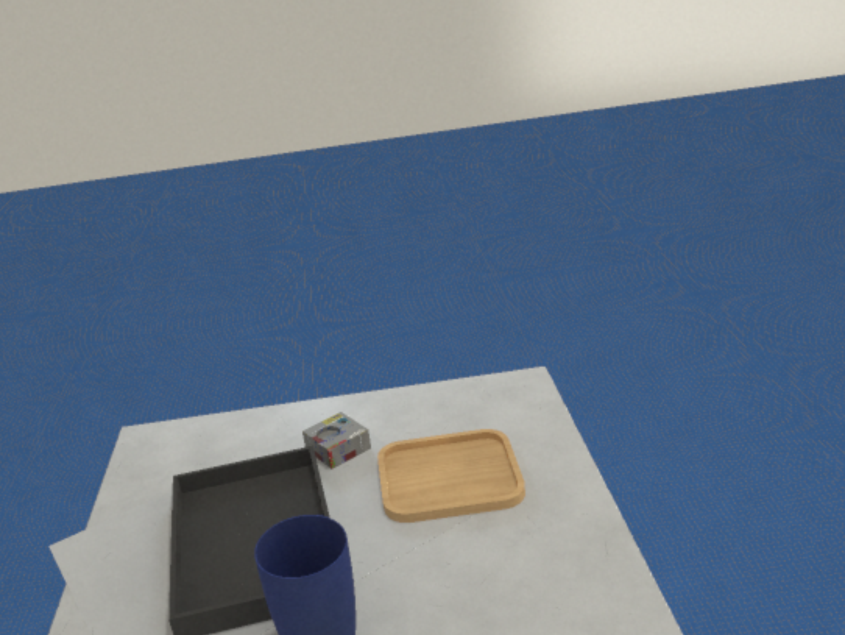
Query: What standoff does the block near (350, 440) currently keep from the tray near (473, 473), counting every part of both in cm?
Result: 2.4
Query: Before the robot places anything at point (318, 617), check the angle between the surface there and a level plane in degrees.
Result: 87
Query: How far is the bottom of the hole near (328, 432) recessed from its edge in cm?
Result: 0.6
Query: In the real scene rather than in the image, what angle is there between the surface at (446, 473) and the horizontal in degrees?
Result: 0
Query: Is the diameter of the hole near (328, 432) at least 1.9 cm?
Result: yep
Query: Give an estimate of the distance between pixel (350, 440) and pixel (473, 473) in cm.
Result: 15.6
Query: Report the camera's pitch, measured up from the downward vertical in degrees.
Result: 64
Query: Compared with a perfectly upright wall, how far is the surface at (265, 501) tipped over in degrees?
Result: 90
